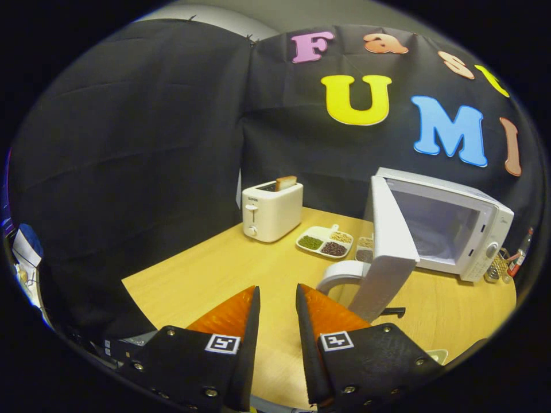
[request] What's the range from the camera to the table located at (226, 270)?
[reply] ~39.4 cm
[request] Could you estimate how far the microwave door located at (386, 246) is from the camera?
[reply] ~10.3 cm
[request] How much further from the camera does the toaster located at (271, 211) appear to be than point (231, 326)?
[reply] ~40.7 cm
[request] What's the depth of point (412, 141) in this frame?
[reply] ~54.9 cm
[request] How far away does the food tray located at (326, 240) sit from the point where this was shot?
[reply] ~53.6 cm
